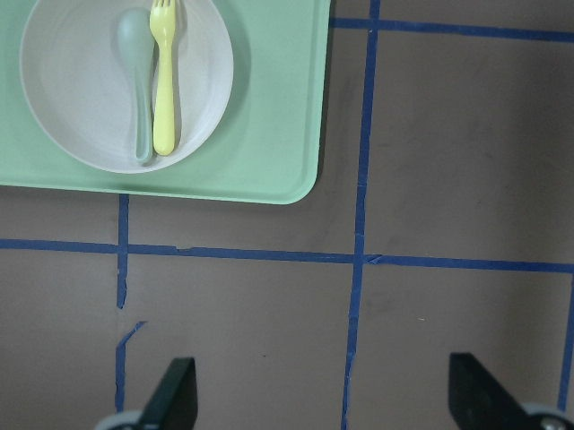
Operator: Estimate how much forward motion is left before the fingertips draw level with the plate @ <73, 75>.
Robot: In the pointing direction, the distance still to close between the jaws and the plate @ <73, 75> is 265 millimeters.
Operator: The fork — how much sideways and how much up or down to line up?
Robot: To aim the arm at the fork, jog it 132 millimeters left and 221 millimeters up.
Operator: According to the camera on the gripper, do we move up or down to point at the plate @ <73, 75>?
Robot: For the jaws to point directly at the plate @ <73, 75>, the camera frame direction is up.
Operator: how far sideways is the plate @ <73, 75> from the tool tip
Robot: Taken left-right from the claw, the plate @ <73, 75> is located 227 millimeters left.
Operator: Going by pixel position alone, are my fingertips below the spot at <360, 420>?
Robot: No.
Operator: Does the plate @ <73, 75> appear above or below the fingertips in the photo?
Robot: The plate @ <73, 75> appears above the fingertips in the photo.
